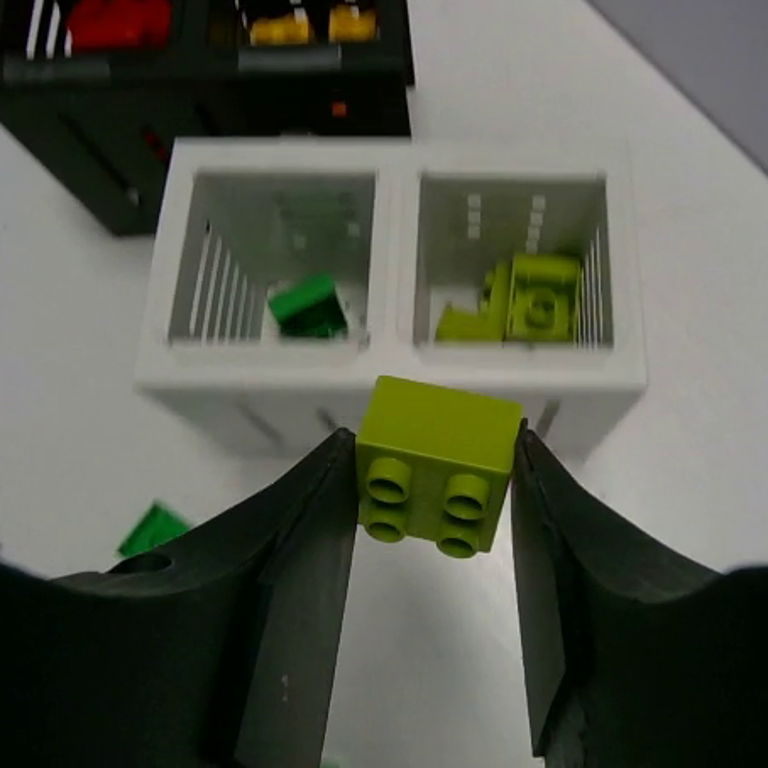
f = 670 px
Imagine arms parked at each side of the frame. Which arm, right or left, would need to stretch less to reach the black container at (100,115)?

left

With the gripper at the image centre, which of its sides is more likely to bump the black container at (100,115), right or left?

left

